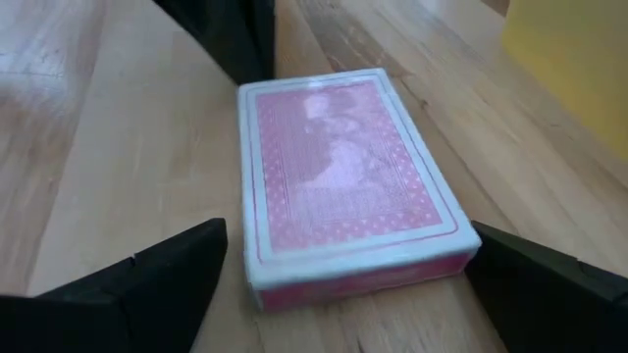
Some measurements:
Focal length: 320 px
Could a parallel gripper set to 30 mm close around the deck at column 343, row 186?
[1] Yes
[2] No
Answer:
2
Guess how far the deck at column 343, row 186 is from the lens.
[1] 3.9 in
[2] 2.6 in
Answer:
1
